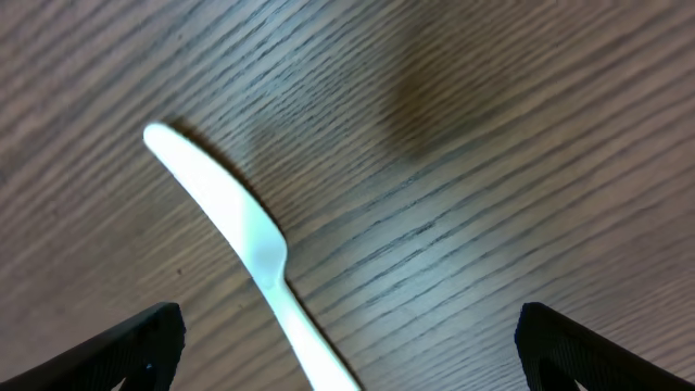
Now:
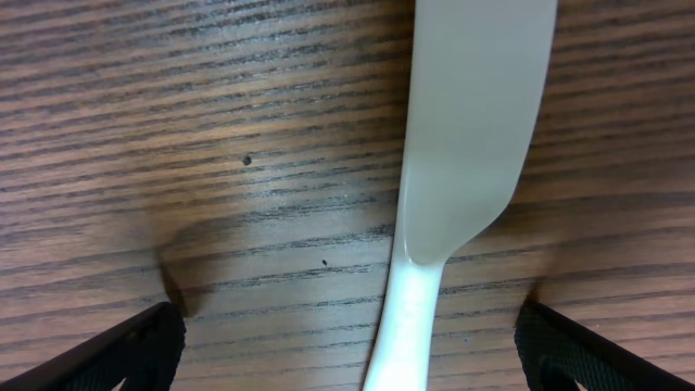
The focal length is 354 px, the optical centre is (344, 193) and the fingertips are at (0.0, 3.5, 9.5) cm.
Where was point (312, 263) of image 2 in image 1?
[234, 309]
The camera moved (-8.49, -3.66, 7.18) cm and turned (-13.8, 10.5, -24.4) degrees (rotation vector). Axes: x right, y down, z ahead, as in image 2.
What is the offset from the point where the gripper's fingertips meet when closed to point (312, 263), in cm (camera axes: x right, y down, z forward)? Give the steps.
Match in image 1: (234, 309)
Lens distortion: small
Corrected for the turn = (234, 309) rotated by (13.8, -10.5, 24.4) degrees = (141, 156)
Shift in x = 141 - 312 = -171 px
Pixels from centre = 141 - 344 = -203 px
Depth = (focal length · move right - pixels from centre · move ahead) / shift = (354 · (-8.49) - (-203) · 7.18) / (-171) = (-3005.46 - (-1457.54)) / (-171) = -1547.92 / (-171) = 9.1 cm
Right of the camera = (x - centre x) · depth / focal length = (312 - 344) · 9.1 / 354 = -0.8 cm
Down from the camera = (y - centre y) · depth / focal length = (263 - 193) · 9.1 / 354 = 1.8 cm
Offset = (right, down, depth) - fingertips = (-0.8, 1.8, 9.1) - (0.0, 3.5, 9.5) = (-0.8, -1.7, -0.4) cm
Between the fingers? maybe
